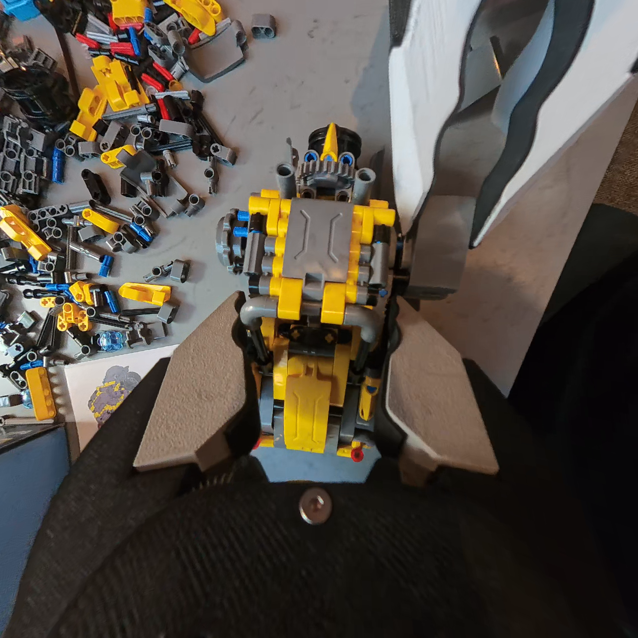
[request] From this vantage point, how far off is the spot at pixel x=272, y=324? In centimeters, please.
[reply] 12.8 centimeters
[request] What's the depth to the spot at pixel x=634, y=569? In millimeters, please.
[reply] 181 millimeters
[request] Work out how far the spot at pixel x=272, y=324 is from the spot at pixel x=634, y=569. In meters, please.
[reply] 0.293 meters
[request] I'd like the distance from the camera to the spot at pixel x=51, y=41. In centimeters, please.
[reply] 19.1 centimeters
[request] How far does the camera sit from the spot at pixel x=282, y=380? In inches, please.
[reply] 5.4 inches
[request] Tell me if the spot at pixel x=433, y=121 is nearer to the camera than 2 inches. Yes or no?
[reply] no
